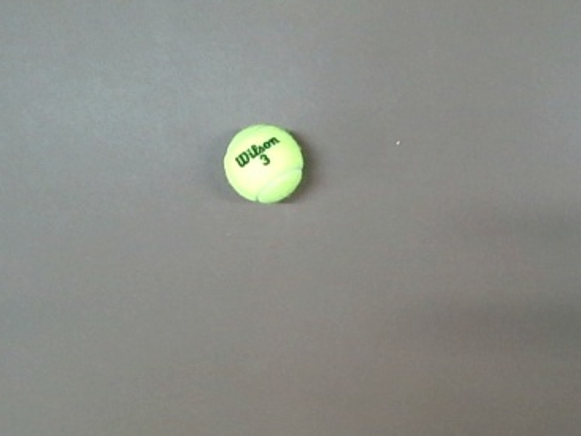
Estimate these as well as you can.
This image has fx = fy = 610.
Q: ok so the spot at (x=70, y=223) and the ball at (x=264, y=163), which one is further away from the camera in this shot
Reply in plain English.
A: Ranking the spot at (x=70, y=223) and the ball at (x=264, y=163) by depth, the farther comes out as the spot at (x=70, y=223).
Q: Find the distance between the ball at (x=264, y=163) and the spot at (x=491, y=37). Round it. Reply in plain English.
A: Measured in 3D, the distance from the ball at (x=264, y=163) to the spot at (x=491, y=37) is 24 centimetres.
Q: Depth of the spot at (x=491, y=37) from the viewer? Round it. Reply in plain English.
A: The picture puts the spot at (x=491, y=37) at a depth of 55 centimetres.
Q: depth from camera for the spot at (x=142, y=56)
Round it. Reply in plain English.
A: From the viewpoint of this photo, the spot at (x=142, y=56) is 59 centimetres away.
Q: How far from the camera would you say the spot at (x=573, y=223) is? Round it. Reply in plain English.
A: The camera is separated from the spot at (x=573, y=223) by 56 centimetres.
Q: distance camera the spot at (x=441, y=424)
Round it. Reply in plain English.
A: Measured from the camera, the spot at (x=441, y=424) is 59 centimetres away.
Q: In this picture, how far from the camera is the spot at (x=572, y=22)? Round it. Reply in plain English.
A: The camera is separated from the spot at (x=572, y=22) by 54 centimetres.
